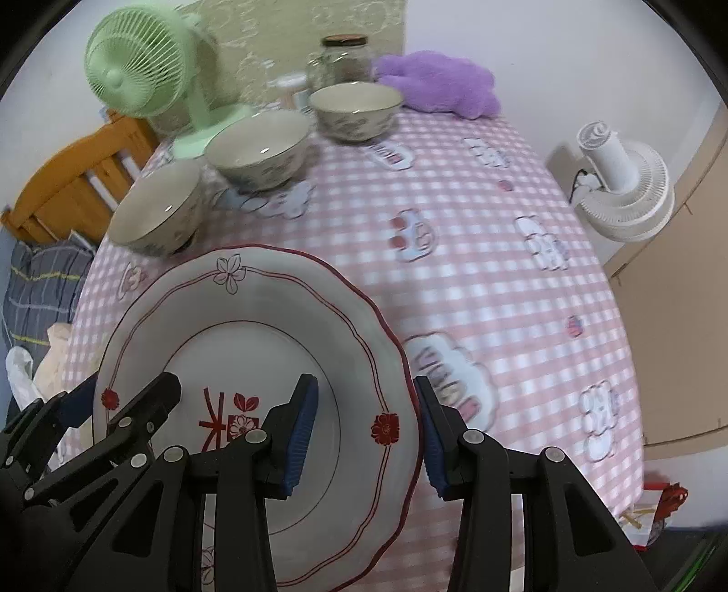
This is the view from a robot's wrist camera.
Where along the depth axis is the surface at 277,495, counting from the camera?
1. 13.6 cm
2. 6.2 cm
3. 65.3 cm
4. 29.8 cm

2. 6.2 cm

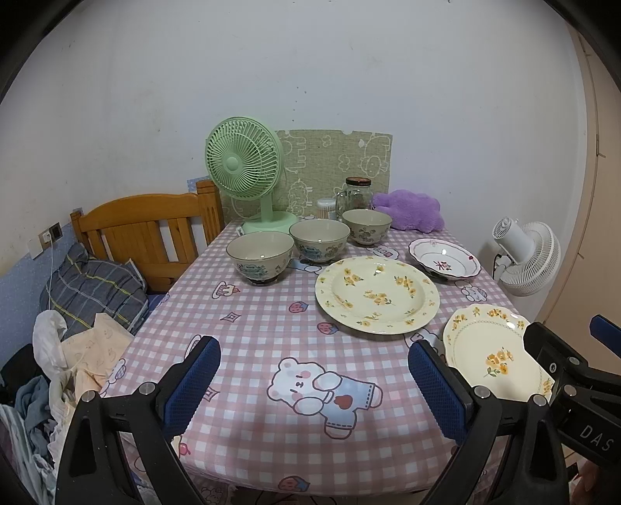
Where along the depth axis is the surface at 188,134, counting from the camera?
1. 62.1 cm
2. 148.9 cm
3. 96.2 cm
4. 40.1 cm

1. 62.1 cm

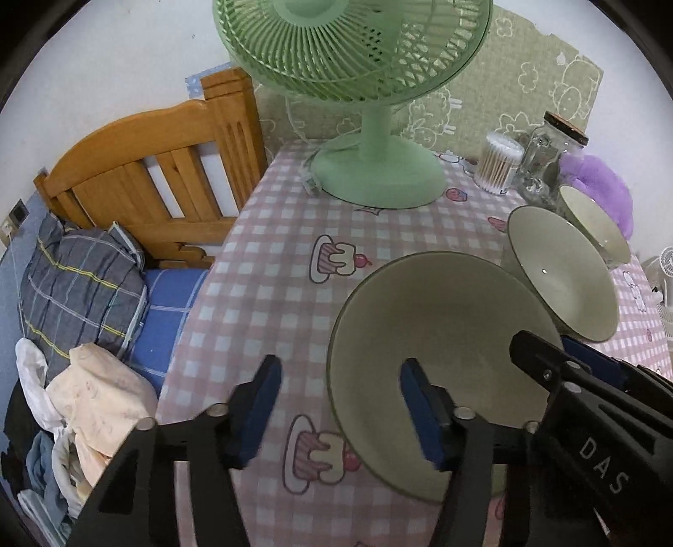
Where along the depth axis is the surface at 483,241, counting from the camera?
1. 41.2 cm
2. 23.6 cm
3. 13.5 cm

2. 23.6 cm

